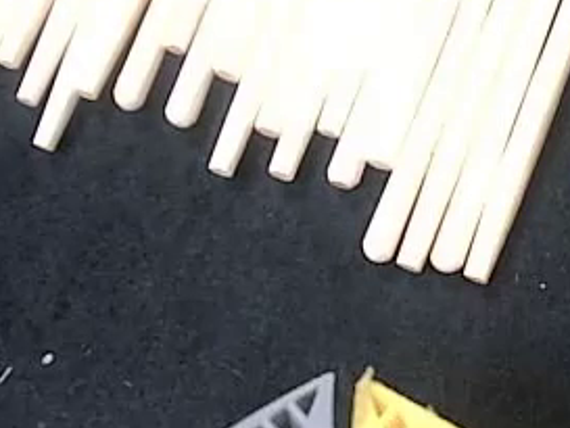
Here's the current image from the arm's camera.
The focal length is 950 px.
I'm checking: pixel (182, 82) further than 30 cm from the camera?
No
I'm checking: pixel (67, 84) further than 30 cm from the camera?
No
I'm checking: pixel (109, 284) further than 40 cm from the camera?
No
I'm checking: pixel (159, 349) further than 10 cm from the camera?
Yes
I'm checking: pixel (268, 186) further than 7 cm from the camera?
Yes
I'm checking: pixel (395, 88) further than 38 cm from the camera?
No
